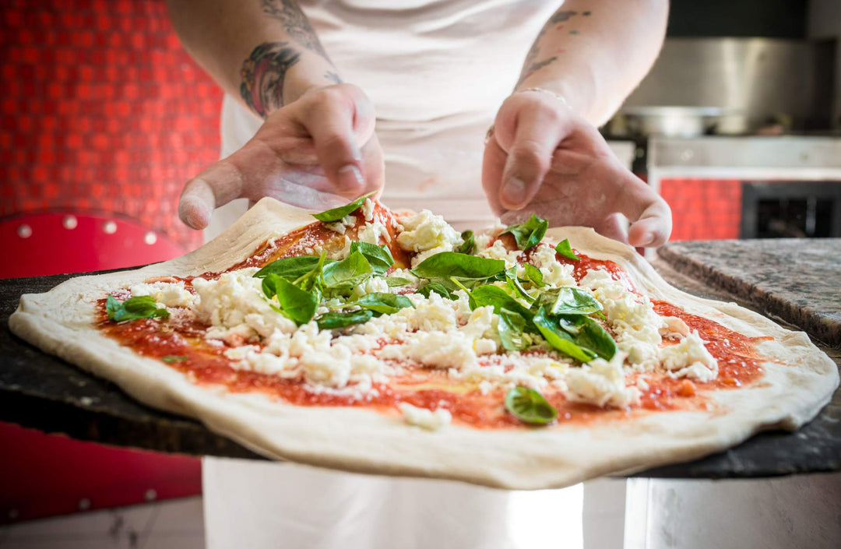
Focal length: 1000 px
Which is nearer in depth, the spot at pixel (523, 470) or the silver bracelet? the spot at pixel (523, 470)
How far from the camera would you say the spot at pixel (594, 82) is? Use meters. approximately 0.850 m
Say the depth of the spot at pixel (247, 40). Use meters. approximately 0.848 m
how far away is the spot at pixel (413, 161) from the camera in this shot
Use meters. approximately 0.881 m
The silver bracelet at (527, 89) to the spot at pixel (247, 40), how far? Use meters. approximately 0.241 m
